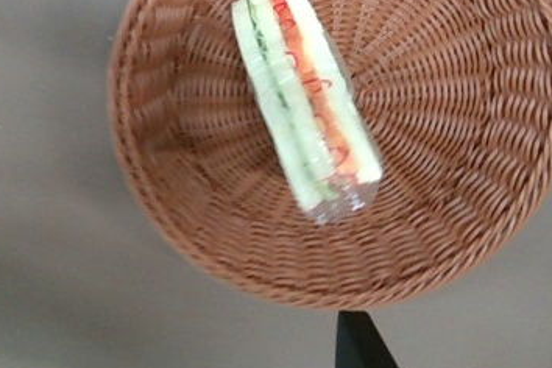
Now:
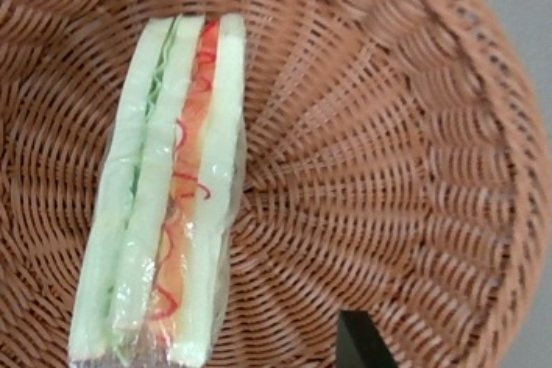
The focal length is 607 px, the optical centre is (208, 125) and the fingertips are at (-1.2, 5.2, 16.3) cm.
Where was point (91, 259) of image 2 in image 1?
[283, 155]
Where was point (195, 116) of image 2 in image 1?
[295, 43]
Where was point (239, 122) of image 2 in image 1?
[323, 33]
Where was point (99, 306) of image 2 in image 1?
[304, 175]
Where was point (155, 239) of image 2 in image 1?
[314, 124]
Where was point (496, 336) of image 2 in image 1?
out of view
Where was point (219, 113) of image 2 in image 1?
[308, 33]
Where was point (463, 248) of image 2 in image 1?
[523, 89]
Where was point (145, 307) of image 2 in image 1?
[331, 161]
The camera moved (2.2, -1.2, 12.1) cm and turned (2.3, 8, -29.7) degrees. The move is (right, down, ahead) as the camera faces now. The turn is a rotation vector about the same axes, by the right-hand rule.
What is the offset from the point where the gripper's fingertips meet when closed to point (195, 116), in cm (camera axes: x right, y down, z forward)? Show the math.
Match in image 1: (295, 43)
Lens distortion: small
With the camera's turn undone = (295, 43) rotated by (-2.3, -8, 29.7) degrees = (236, 99)
Shift in x = 236 - 195 = 41 px
Pixels from centre = 236 - 208 = 28 px
Depth = (focal length * move right - pixels from centre * move ahead) / shift = (607 * 2.2 - 28 * 12.1) / 41 = (1335.4 - 338.8) / 41 = 996.6 / 41 = 24.3 cm
Right of the camera = (x - centre x) * depth / focal length = (195 - 208) * 24.3 / 607 = -0.5 cm
Down from the camera = (y - centre y) * depth / focal length = (116 - 125) * 24.3 / 607 = -0.4 cm
Offset = (right, down, depth) - fingertips = (-0.5, -0.4, 24.3) - (-1.2, 5.2, 16.3) = (0.7, -5.6, 8.0) cm
If I closed now, would that point be between the fingertips? no
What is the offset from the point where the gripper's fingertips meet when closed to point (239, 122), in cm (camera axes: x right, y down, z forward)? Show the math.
Match in image 1: (323, 33)
Lens distortion: small, but the shift is too small to rely on once the turn is undone
Depth by eye: about 24.1 cm
Right of the camera = (x - centre x) * depth / focal length = (239 - 208) * 24.1 / 607 = 1.2 cm
Down from the camera = (y - centre y) * depth / focal length = (122 - 125) * 24.1 / 607 = -0.1 cm
Offset = (right, down, depth) - fingertips = (1.2, -0.1, 24.1) - (-1.2, 5.2, 16.3) = (2.4, -5.3, 7.8) cm
If I closed now, would that point be between the fingertips? no
